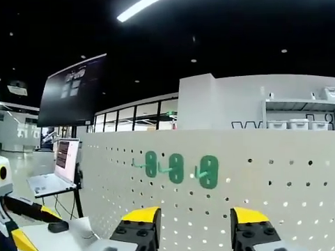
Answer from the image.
Operator: The pegboard at [296, 198] is how far from point [135, 119]? Give it in m.
Robot: approx. 4.83 m
Operator: In this picture, how far from the camera is the pegboard at [296, 198]? Give it in m.
Robot: approx. 0.11 m
Operator: Check whether the distance from the camera to point [135, 119] is below 3 m. (yes/no)
Robot: no
Operator: Which of point [166, 181] and point [280, 89] is at the front, depth-wise?
Robot: point [166, 181]
Operator: Estimate the camera's range to point [84, 167]. Give it in m.
Robot: approx. 0.43 m
Operator: distance camera point [231, 90]
Give it in m.
Robot: approx. 2.65 m
Operator: In three-dimensional space, how far apart are point [84, 167] and point [243, 111]? Give it in m.
Robot: approx. 2.65 m
Operator: What's the range from the camera to point [243, 111]? Give it in m.
Robot: approx. 2.45 m
